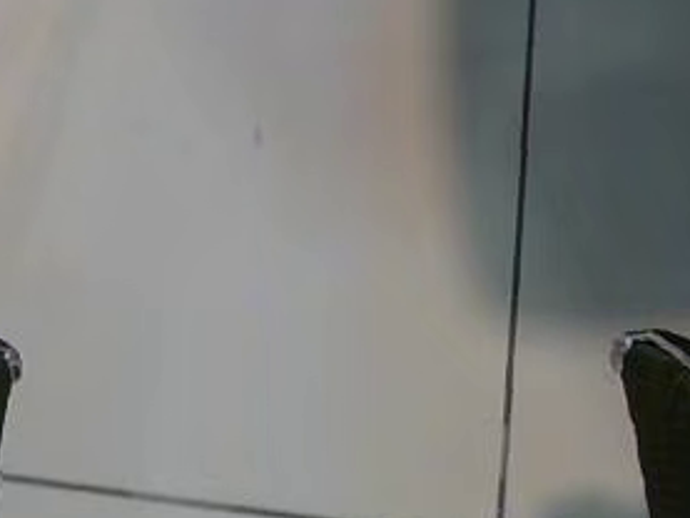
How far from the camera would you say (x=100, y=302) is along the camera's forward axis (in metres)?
0.592

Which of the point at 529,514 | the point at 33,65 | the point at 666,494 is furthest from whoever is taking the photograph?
the point at 33,65

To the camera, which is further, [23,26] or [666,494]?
[23,26]

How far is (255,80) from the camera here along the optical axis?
1.960 feet

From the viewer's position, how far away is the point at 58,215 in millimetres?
608

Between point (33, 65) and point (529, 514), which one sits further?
point (33, 65)

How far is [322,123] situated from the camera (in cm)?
58.5

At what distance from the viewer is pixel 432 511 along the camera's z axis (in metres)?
0.535

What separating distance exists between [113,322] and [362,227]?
0.156 meters

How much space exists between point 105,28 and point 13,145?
93 millimetres

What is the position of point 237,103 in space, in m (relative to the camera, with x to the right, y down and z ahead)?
(-0.064, -0.091, 0.597)

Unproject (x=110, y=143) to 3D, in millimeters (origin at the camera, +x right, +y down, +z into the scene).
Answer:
(-143, -70, 609)

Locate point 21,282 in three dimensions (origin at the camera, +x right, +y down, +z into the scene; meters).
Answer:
(-0.198, 0.015, 0.605)

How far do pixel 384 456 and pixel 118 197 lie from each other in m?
0.219

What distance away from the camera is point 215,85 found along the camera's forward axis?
0.602 meters

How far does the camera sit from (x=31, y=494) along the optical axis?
57.8cm

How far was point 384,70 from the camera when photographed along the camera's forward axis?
22.98 inches

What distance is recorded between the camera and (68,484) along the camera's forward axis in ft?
1.889

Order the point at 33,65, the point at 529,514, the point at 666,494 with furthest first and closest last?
the point at 33,65 > the point at 529,514 > the point at 666,494

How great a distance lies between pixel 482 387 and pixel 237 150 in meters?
0.193

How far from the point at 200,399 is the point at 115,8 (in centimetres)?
24.9

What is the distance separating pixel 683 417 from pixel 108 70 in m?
0.562
